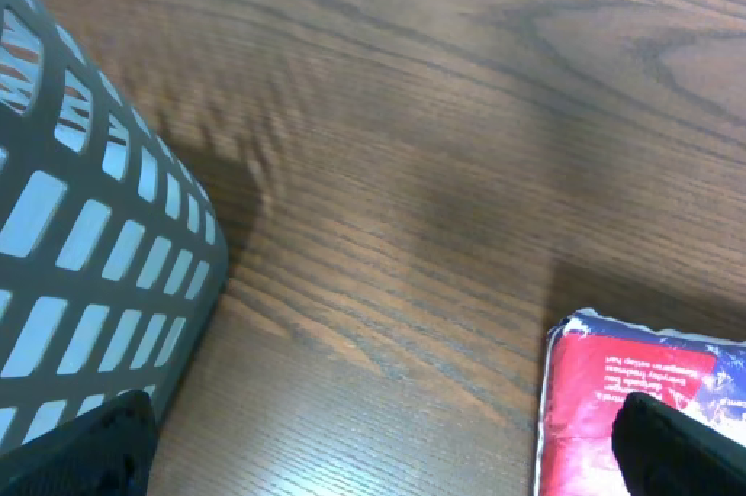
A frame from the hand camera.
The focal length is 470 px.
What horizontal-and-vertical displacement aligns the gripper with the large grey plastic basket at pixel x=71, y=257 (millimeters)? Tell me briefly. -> Roughly 101mm to the left and 4mm up.
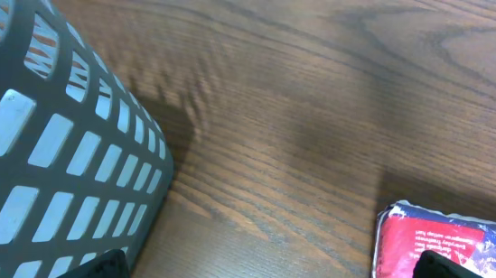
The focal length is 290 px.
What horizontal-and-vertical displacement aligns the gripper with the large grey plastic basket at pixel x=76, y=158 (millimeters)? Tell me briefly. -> Roughly 99mm to the left and 8mm up.
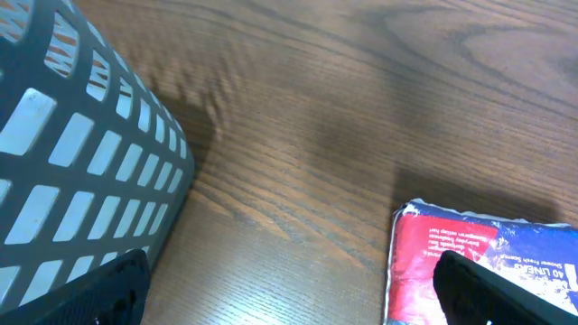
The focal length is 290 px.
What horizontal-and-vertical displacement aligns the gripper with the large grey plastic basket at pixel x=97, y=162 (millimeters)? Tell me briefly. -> Roughly 100mm to the left and 6mm up.
